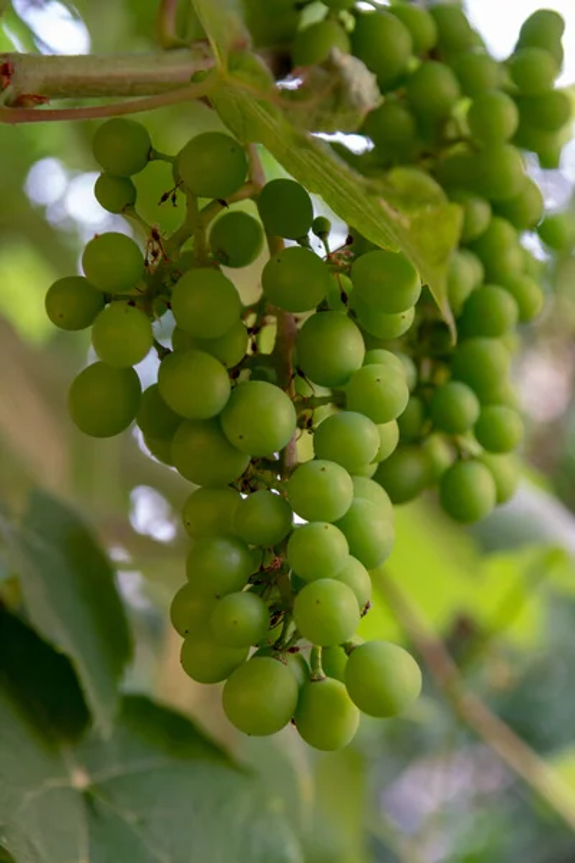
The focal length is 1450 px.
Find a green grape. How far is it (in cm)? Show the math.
Position in the image: (206, 453)
Edge pixels: (176, 433), (239, 476)
Size in pixels = √((239 − 176)² + (476 − 433)²) = 76 px
True size ≈ 1.4 cm
Distance = focal length × true size / size in pixels = 1450 × 1.4 / 76 = 26.7 cm
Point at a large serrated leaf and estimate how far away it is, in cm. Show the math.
Position in the image: (348, 189)
Edge pixels: (216, 91), (446, 263)
Size in pixels = √((446 − 216)² + (263 − 91)²) = 287 px
True size ≈ 5.0 cm
Distance = focal length × true size / size in pixels = 1450 × 5.0 / 287 = 25.3 cm
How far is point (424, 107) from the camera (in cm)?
31.9
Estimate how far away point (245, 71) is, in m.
0.254
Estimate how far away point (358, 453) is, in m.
0.265
